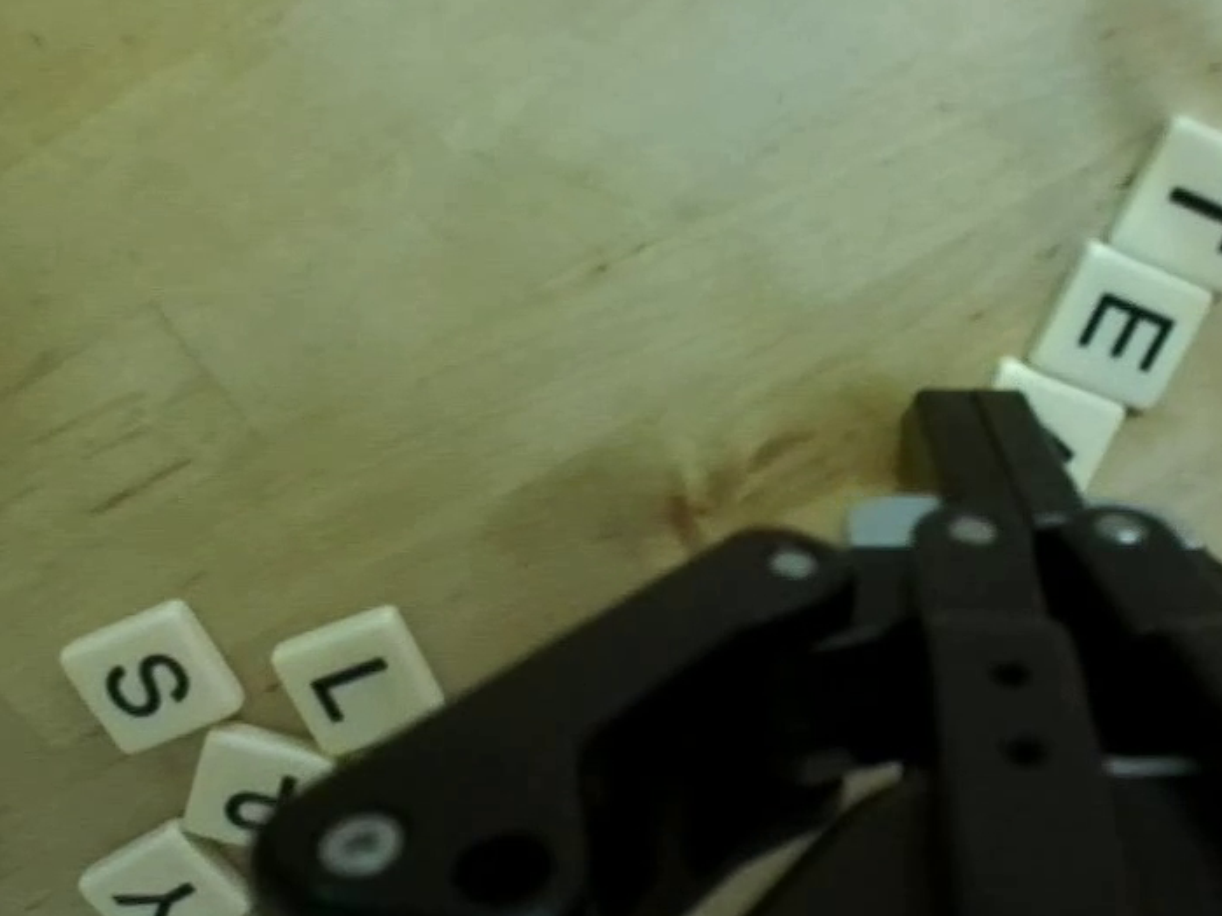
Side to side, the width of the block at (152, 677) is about twenty millimetres.
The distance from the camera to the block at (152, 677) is one hundred eighty millimetres.
